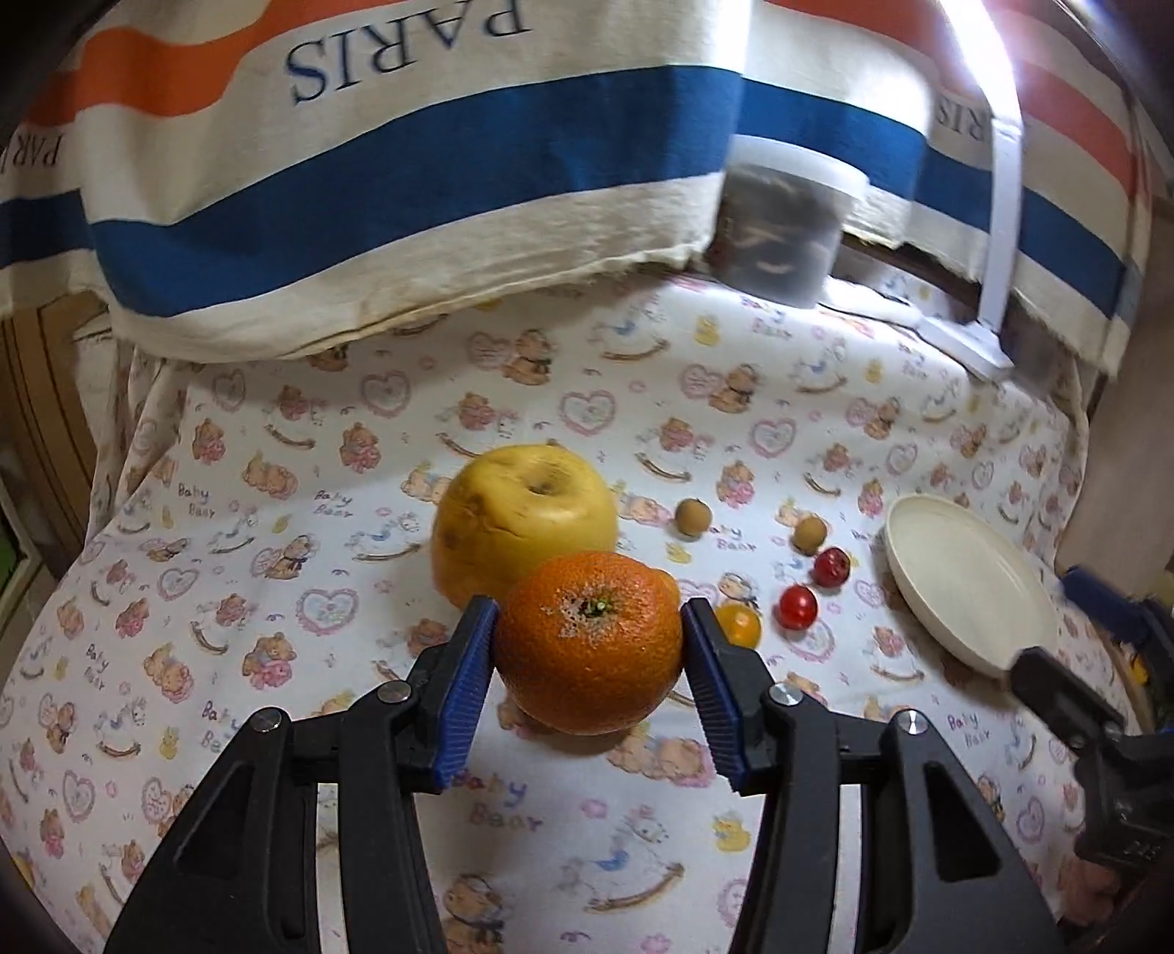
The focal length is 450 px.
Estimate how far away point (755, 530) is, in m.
0.300
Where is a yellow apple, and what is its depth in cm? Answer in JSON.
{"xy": [523, 505], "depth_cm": 18.1}
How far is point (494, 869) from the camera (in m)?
0.121
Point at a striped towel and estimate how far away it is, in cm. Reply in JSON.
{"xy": [258, 177], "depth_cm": 13.9}
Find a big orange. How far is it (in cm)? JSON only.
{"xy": [588, 634], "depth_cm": 9.8}
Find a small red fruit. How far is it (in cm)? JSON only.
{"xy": [797, 604], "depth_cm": 22.5}
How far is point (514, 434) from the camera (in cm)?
29.3
